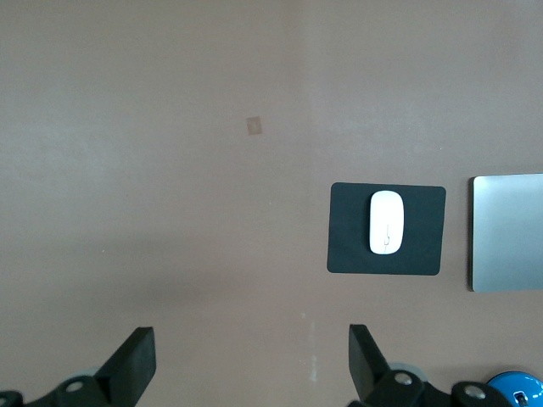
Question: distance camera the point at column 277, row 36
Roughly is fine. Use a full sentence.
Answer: The distance from the camera to the point at column 277, row 36 is 557 millimetres.

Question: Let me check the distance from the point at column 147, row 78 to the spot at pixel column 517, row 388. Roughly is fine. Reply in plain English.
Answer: Straight-line distance, the point at column 147, row 78 to the spot at pixel column 517, row 388: 862 millimetres.

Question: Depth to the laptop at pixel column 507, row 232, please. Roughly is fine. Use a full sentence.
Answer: The camera is separated from the laptop at pixel column 507, row 232 by 593 millimetres.

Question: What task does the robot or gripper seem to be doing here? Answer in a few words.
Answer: Possibly handling desk items; unclear

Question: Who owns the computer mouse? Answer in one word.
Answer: Unknown

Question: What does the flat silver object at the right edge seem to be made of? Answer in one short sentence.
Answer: It seems to be made of metal.

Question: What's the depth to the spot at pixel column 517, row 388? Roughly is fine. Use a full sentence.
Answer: The range from the camera to the spot at pixel column 517, row 388 is 597 millimetres.

